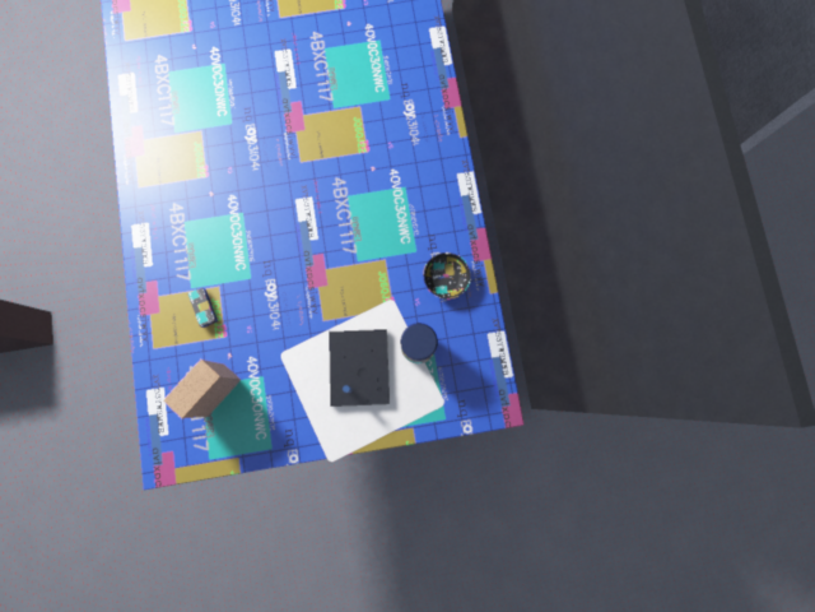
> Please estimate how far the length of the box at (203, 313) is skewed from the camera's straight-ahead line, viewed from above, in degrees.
23 deg.
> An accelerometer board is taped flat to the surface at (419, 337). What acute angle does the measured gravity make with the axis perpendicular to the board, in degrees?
0 deg.
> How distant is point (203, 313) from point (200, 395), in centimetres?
21.1 cm.
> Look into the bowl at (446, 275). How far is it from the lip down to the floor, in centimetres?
2.9 cm.
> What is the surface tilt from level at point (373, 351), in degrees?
0 deg.
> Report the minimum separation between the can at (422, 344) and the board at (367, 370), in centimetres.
2.7 cm.
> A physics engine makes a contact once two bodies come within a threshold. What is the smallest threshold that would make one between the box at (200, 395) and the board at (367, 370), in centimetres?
18.8 cm.
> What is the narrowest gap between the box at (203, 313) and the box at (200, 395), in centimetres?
8.8 cm.
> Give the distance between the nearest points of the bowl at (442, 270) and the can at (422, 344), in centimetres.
7.3 cm.
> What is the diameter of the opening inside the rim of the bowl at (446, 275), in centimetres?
9.8 cm.
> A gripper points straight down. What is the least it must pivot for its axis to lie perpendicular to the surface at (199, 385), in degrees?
1 deg.
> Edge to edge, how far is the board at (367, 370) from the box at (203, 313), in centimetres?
23.9 cm.
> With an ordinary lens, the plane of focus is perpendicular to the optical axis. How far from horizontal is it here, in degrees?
9 deg.
